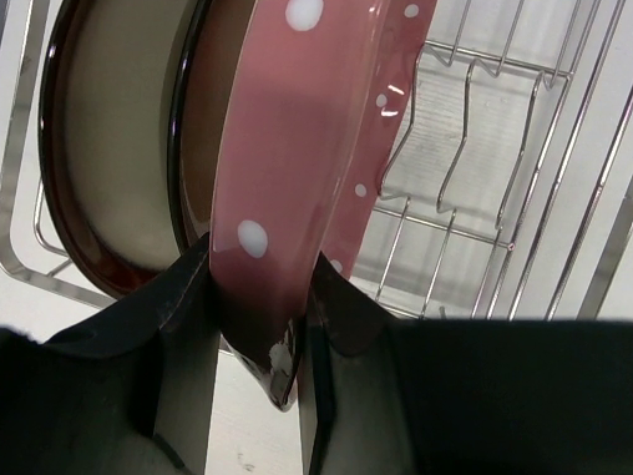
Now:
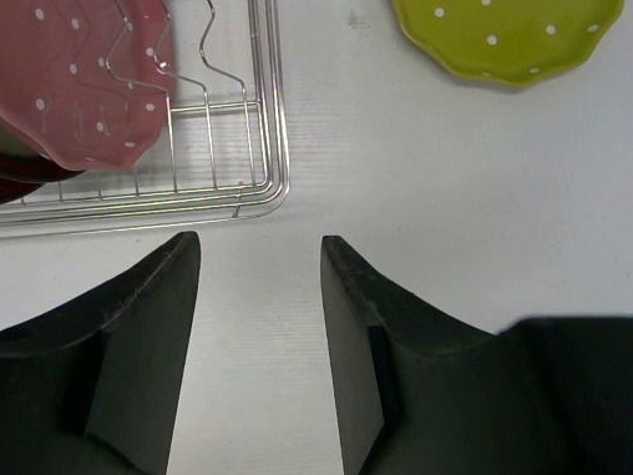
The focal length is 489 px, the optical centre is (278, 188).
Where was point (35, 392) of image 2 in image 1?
on the gripper
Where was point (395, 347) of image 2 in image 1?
on the gripper
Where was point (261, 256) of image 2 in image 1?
hidden
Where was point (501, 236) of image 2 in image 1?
out of view
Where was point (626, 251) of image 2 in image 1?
out of view
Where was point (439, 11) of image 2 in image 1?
out of view
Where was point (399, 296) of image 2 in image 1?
on the gripper
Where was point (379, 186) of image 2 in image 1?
hidden
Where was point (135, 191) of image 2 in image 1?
hidden
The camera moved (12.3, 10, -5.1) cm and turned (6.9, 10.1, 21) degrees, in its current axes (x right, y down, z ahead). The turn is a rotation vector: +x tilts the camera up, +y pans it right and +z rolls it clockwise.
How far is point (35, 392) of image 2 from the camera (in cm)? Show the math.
Same point in image 1: it moves with the camera, so can't triangulate
Depth by eye ~ 5.2 cm
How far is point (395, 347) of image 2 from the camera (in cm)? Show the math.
Same point in image 1: it moves with the camera, so can't triangulate
Depth by eye ~ 6.5 cm
